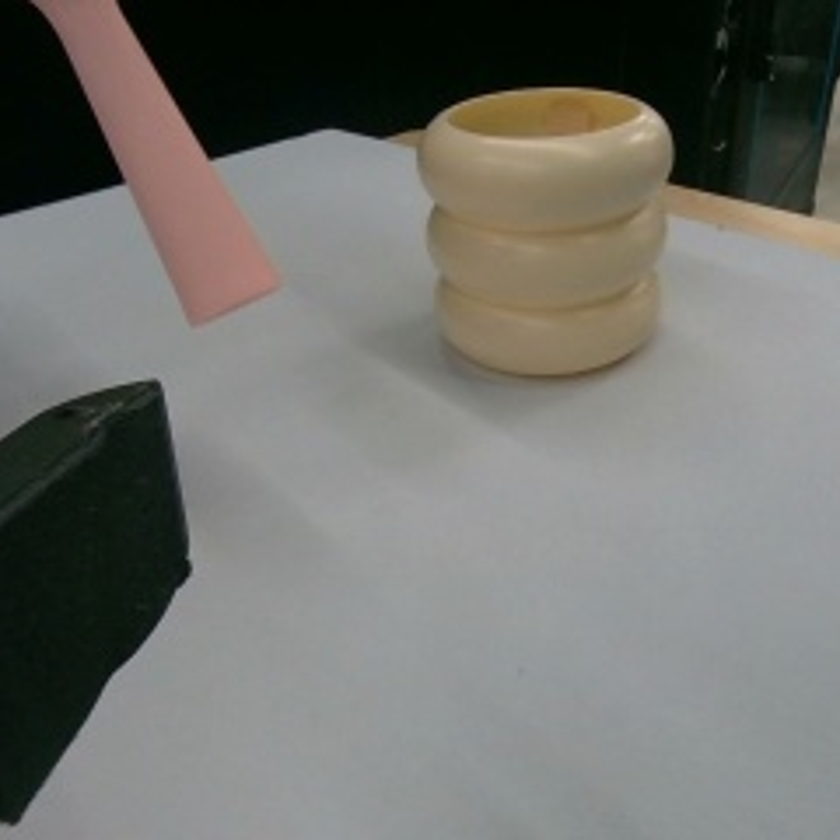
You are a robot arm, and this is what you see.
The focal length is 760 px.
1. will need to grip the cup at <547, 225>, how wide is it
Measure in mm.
Roughly 97 mm.
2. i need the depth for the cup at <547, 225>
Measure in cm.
Roughly 28.4 cm.
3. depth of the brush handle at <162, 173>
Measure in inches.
Roughly 8.5 in.
